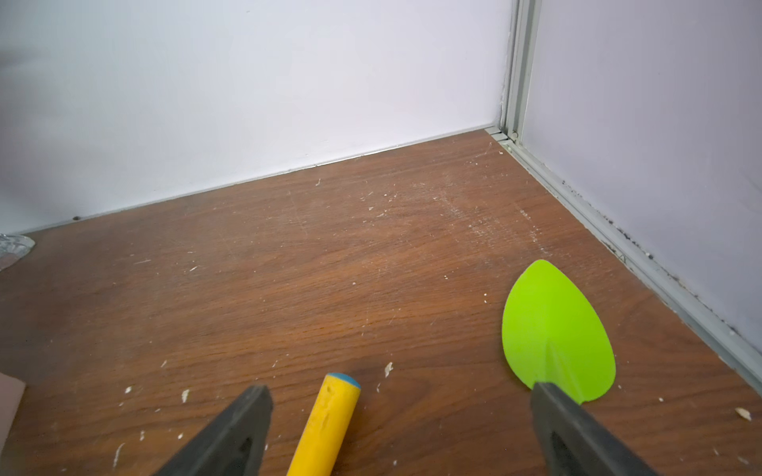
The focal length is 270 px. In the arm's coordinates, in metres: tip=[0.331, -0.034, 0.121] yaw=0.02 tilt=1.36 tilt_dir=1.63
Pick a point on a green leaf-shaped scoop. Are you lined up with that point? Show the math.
Green leaf-shaped scoop: pixel (557, 329)
Going straight down, the gripper lands: below the picture
Gap right in the picture ~ 0.122 m
Gap up in the picture ~ 0.089 m
Picture right, in the arm's axes = (cos(yaw), sin(yaw)) = (cos(0.02), sin(0.02)) = (1.000, 0.020)
Picture up, in the arm's axes = (-sin(yaw), cos(yaw)) = (-0.020, 1.000)
Move = gap right * picture right + gap up * picture up = 0.122 * (1.000, 0.020) + 0.089 * (-0.020, 1.000) = (0.120, 0.091) m
Target = tip + move = (0.331, -0.034) + (0.120, 0.091) = (0.451, 0.057) m
Length of the move = sqrt(0.120**2 + 0.091**2) = 0.151 m
Lined up (within 0.02 m)? 0.151 >= 0.02, so no
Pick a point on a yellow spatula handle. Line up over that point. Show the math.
Yellow spatula handle: pixel (330, 421)
Going straight down, the gripper lands: below the picture
Gap right in the picture ~ -0.056 m
Gap up in the picture ~ 0.024 m
Picture right, in the arm's axes = (cos(yaw), sin(yaw)) = (cos(0.02), sin(0.02)) = (1.000, 0.020)
Picture up, in the arm's axes = (-sin(yaw), cos(yaw)) = (-0.020, 1.000)
Move = gap right * picture right + gap up * picture up = -0.056 * (1.000, 0.020) + 0.024 * (-0.020, 1.000) = (-0.056, 0.023) m
Target = tip + move = (0.331, -0.034) + (-0.056, 0.023) = (0.275, -0.011) m
Length of the move = sqrt((-0.056)**2 + 0.023**2) = 0.061 m
Already lined up (within 0.02 m)? 0.061 >= 0.02, so no
